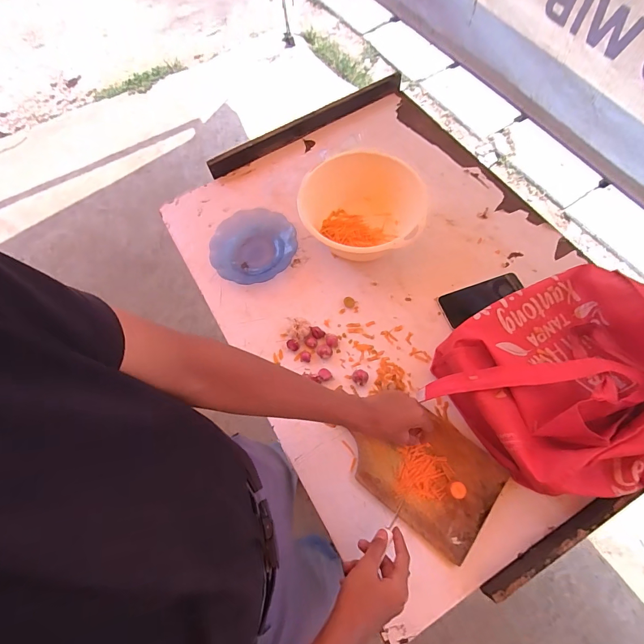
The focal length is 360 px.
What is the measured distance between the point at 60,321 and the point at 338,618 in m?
0.404

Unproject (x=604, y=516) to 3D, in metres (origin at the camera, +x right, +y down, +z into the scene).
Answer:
(0.408, 0.281, 0.523)

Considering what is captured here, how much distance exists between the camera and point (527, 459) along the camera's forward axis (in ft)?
1.513

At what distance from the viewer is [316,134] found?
935 mm

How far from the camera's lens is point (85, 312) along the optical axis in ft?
0.777

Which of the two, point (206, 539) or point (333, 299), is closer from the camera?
point (206, 539)

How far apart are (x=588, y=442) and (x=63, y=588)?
0.522 meters

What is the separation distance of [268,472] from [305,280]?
0.391 meters

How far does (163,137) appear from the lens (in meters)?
2.194

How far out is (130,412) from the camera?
0.246m

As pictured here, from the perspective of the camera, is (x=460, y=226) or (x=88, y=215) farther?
(x=88, y=215)

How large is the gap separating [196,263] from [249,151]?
33.4cm

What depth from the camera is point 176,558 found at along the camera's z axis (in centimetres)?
23.1

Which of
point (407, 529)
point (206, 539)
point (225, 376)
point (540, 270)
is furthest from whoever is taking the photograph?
point (540, 270)

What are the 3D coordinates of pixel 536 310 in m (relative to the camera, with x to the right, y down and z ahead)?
(0.350, -0.019, 0.590)

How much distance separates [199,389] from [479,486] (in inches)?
18.46

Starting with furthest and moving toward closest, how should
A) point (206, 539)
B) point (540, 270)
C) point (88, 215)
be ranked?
point (88, 215), point (540, 270), point (206, 539)

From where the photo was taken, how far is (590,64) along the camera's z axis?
74.3 cm

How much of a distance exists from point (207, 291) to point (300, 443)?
14.50 inches

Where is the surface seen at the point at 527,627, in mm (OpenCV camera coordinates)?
(578, 860, 1019)

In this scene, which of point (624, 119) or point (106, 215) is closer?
point (624, 119)

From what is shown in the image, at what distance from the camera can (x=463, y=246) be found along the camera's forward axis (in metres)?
0.767

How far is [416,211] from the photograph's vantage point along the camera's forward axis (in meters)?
0.787
